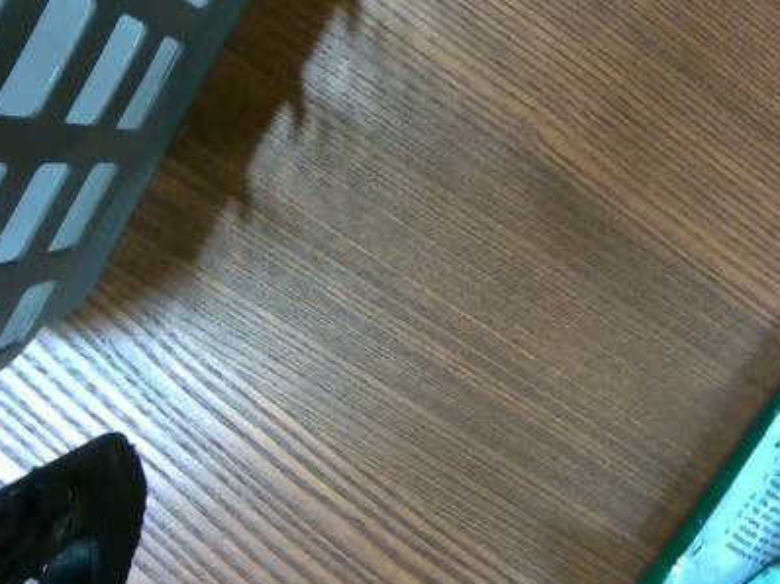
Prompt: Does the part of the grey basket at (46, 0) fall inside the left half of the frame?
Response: yes

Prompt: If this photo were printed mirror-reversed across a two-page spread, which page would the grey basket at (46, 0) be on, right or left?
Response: right

